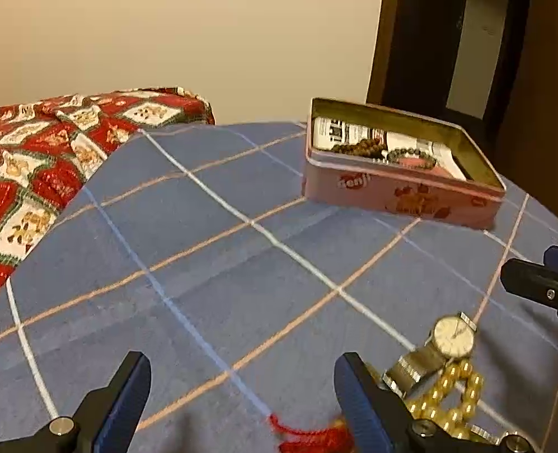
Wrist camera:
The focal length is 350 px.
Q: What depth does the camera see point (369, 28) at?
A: I'd estimate 117.5 cm.
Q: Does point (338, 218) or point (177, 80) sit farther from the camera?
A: I'd go with point (177, 80).
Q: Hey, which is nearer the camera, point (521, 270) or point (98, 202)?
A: Should be point (521, 270).
